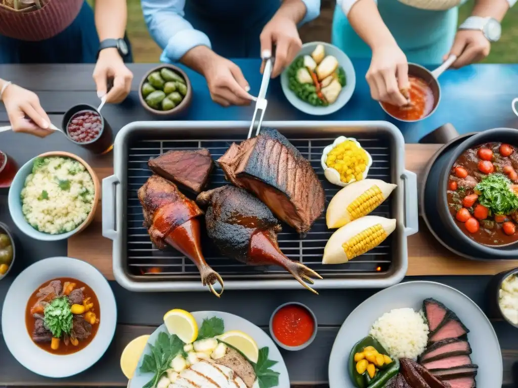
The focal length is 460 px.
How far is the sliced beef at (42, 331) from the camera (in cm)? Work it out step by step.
Endpoints: (39, 318), (39, 343)
Physical span: about 4.3 cm
Apparent span = 343 - 318 = 25 px
Depth = focal length * physical span / apparent span = 460 * 4.3 / 25 = 79.1 cm
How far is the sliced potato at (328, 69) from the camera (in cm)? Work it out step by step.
Endpoints: (336, 59), (318, 78)
Physical span: about 4.9 cm
Apparent span = sqrt((336 - 318)^2 + (78 - 59)^2) = 26 px
Depth = focal length * physical span / apparent span = 460 * 4.9 / 26 = 86.7 cm
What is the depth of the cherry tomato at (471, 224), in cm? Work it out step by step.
Endpoints: (466, 220), (477, 231)
Physical span: about 2.4 cm
Apparent span = sqrt((477 - 466)^2 + (231 - 220)^2) = 16 px
Depth = focal length * physical span / apparent span = 460 * 2.4 / 16 = 69.0 cm
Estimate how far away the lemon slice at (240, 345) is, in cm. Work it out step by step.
Endpoints: (218, 336), (257, 362)
Physical span: about 7.9 cm
Apparent span = sqrt((257 - 218)^2 + (362 - 336)^2) = 47 px
Depth = focal length * physical span / apparent span = 460 * 7.9 / 47 = 77.3 cm
